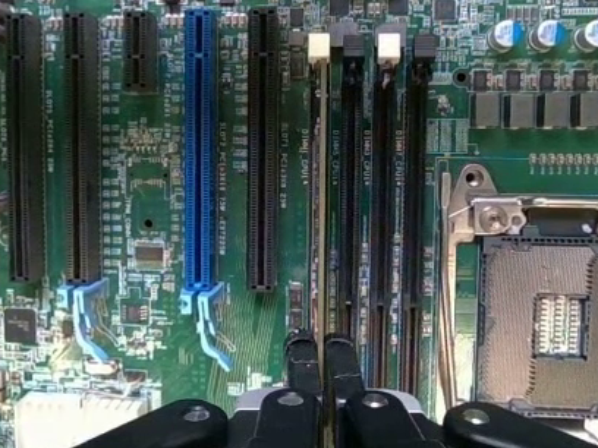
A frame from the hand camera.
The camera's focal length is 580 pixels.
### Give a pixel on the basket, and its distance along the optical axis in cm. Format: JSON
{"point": null, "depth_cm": null}

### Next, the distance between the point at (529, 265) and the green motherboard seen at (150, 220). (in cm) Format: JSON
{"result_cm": 13}

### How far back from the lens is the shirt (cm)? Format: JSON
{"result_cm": null}

